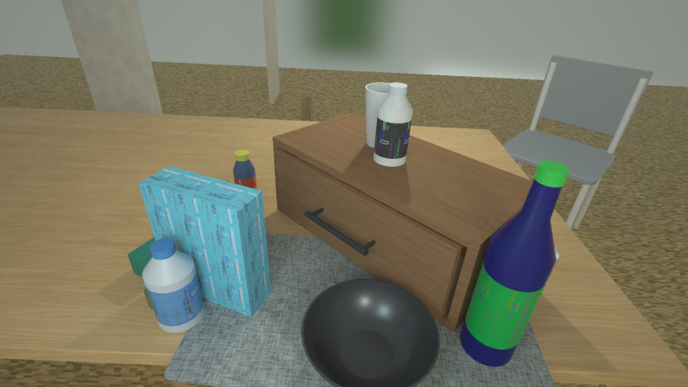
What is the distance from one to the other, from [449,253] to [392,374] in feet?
0.598

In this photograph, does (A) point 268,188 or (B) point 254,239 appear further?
(A) point 268,188

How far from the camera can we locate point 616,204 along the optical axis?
2.283 meters

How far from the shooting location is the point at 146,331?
1.809 ft

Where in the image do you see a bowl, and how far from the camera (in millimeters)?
(370,335), 554 millimeters

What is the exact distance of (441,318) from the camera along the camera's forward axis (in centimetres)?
57.8

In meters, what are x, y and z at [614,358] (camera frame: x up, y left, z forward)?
(-0.244, -0.401, 0.546)

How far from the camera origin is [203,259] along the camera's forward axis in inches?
21.69

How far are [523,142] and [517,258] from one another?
165.2 centimetres

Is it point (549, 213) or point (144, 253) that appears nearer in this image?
point (549, 213)

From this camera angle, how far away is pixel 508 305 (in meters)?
0.460

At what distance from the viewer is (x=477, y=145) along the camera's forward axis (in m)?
1.188

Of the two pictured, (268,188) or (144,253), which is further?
(268,188)

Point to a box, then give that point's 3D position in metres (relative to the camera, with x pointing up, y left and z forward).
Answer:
(213, 233), at (-0.056, 0.181, 0.512)

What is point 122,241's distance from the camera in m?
0.721

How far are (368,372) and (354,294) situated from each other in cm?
11.6

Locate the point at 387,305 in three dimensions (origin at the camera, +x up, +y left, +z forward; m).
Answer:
(-0.175, -0.068, 0.574)

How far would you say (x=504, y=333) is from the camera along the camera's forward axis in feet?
1.593

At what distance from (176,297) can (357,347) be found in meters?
0.267

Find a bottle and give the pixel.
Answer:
(393,127)
